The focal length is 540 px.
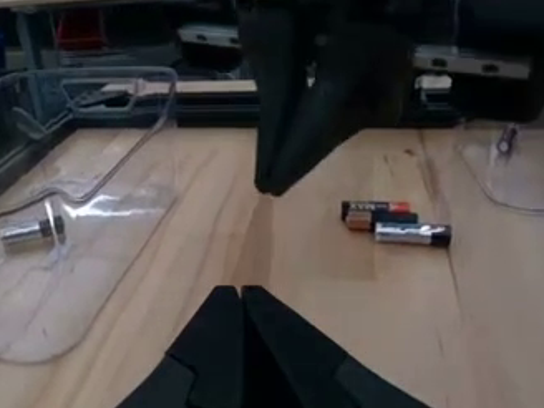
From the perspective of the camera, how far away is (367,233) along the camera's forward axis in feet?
1.345

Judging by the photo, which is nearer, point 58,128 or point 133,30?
point 58,128

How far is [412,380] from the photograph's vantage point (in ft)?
0.936

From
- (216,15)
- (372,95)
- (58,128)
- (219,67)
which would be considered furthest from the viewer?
(58,128)

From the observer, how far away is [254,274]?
367 mm

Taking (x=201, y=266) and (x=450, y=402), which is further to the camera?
(x=201, y=266)

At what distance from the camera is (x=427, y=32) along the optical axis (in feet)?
0.811

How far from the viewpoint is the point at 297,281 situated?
14.13 inches

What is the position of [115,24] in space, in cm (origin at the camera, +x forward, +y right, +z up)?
(322.4, -96.9, 111.2)

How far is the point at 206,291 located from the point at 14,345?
12.5cm

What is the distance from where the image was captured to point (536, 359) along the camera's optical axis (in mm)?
300

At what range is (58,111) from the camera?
0.596 m

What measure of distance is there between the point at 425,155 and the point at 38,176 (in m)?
0.374

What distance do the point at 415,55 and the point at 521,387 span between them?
17.0 centimetres

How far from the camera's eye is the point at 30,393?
0.271 m

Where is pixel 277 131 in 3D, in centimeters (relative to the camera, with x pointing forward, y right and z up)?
(24.3, 0.2, 3.2)

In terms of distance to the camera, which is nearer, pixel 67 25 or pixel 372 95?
pixel 372 95

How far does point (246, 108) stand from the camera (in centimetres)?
61.3

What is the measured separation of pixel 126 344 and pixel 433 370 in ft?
0.552

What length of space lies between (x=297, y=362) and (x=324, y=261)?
310 millimetres

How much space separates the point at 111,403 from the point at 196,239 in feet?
0.527

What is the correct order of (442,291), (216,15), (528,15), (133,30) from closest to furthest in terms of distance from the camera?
(528,15), (216,15), (442,291), (133,30)

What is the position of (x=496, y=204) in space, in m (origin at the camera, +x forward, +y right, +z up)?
(0.443, 0.169, -0.001)
